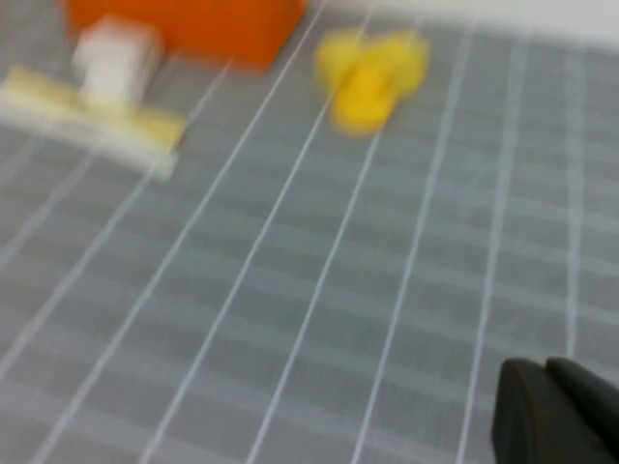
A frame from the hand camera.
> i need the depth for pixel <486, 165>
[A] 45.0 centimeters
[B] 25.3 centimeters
A
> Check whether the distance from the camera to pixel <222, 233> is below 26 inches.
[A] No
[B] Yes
B
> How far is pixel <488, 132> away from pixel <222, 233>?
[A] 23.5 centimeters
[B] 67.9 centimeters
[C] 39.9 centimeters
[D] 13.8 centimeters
A
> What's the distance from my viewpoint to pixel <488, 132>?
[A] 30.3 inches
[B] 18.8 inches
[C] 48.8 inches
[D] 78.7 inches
B
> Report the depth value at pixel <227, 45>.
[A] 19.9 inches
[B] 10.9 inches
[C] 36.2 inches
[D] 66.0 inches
A
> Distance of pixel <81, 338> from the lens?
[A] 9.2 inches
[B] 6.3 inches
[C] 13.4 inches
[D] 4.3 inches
C
